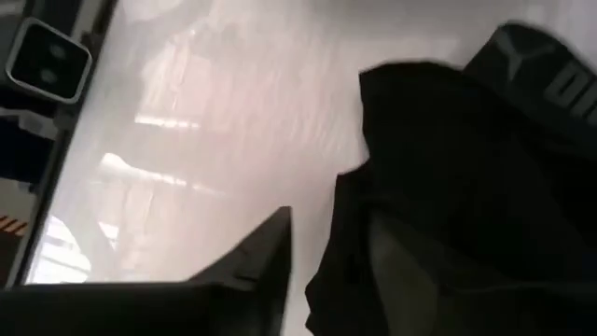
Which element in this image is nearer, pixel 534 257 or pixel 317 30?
pixel 534 257

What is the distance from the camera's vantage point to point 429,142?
0.524 ft

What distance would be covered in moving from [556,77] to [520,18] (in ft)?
0.136

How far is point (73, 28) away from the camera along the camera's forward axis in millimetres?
214

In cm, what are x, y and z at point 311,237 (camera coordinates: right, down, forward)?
(0.6, 4.0, 17.7)

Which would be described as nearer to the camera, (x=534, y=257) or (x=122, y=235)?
(x=534, y=257)

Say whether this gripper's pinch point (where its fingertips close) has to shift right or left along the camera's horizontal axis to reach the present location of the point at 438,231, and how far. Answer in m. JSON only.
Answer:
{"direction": "right", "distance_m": 0.059}

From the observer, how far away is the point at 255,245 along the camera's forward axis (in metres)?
0.073

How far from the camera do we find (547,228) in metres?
0.142

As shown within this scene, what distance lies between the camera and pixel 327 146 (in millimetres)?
182

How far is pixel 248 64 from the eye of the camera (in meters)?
0.204

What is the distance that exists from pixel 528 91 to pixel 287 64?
5.32 inches

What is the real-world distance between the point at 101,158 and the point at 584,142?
0.294m

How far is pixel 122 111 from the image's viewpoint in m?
0.224

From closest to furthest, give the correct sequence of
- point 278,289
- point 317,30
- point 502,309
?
1. point 502,309
2. point 278,289
3. point 317,30

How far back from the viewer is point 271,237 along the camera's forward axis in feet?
0.253

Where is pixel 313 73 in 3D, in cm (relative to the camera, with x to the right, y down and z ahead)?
(0.9, -6.1, 19.2)

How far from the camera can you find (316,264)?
17.4cm

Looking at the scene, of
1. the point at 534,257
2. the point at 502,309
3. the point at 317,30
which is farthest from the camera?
the point at 317,30

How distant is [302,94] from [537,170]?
0.133 meters

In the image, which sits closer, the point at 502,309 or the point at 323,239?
the point at 502,309

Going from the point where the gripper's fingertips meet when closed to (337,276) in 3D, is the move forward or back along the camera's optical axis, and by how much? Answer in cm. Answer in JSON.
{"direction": "forward", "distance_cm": 5.3}

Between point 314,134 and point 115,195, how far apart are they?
5.89 inches

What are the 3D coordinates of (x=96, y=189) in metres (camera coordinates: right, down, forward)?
(-0.149, 0.014, 0.219)

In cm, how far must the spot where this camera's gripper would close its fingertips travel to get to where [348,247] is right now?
6.1

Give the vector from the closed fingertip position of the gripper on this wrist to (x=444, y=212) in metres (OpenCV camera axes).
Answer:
(0.063, 0.003, 0.044)

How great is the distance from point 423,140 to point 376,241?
0.290 feet
